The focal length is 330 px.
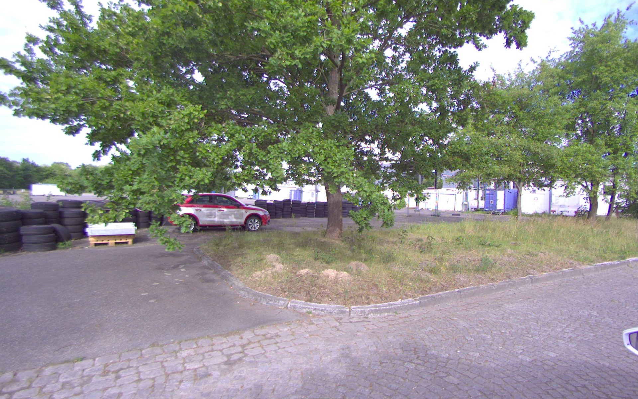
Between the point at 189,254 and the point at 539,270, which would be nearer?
the point at 539,270

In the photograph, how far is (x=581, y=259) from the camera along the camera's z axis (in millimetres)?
8207

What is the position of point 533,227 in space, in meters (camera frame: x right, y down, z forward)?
(7.76, 0.89, 11.96)

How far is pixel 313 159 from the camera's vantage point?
4494mm

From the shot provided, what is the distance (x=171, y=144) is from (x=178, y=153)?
0.14 metres

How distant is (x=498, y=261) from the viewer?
7.02 metres

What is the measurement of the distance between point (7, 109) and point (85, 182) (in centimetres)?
134

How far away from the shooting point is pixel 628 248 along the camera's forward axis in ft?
32.5

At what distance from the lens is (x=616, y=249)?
9.74 metres

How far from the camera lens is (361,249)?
7.34 m

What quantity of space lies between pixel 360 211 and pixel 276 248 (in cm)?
234

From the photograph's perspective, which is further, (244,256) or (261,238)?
(261,238)

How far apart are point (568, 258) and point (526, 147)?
8.93 meters

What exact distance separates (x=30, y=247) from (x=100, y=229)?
4.78ft

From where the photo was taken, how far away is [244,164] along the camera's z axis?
4.77 meters

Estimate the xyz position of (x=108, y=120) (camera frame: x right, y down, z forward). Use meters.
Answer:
(-2.95, -1.08, 4.52)

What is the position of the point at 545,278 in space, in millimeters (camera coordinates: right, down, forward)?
(4659, 1524, 6806)

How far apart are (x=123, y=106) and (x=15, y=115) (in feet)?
4.06

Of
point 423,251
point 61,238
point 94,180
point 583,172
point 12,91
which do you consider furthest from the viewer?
point 583,172

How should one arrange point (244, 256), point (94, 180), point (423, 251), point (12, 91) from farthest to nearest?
point (423, 251) → point (244, 256) → point (94, 180) → point (12, 91)

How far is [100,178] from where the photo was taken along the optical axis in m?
4.95

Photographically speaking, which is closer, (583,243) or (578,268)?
(578,268)

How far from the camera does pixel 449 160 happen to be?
1005 centimetres
